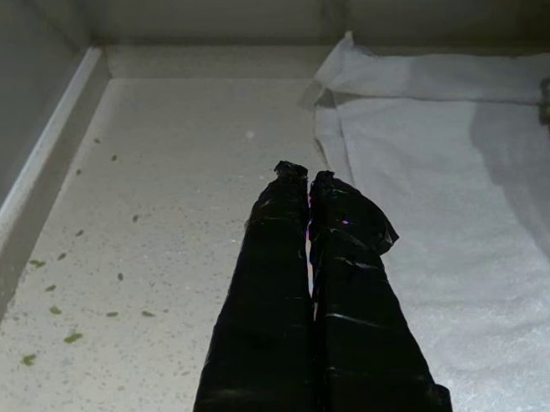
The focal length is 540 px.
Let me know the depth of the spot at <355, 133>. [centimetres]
53.7 centimetres.
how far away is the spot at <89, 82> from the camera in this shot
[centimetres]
56.9 centimetres.
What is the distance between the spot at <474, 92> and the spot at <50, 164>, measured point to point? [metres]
0.427 metres.
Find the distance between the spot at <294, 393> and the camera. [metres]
0.076 metres.
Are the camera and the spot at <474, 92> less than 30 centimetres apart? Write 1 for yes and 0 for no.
0
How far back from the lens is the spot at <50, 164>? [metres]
0.467 metres.
